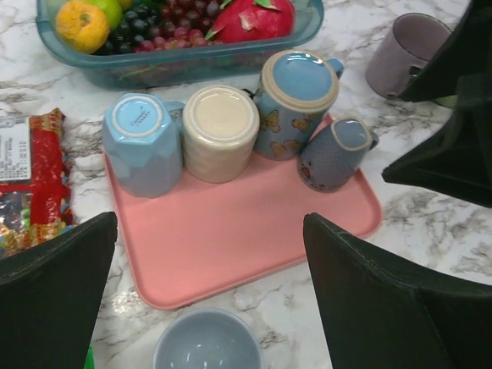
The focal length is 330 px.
Going straight to the blue butterfly mug at pixel (297, 99) from the upright mug at pixel (207, 349), does the wrist move toward the image's right or left side?
Right
In a left-right mirrored copy of the photo, which side of the blue butterfly mug at pixel (297, 99) is the upright mug at pixel (207, 349) on, left or right?
Right
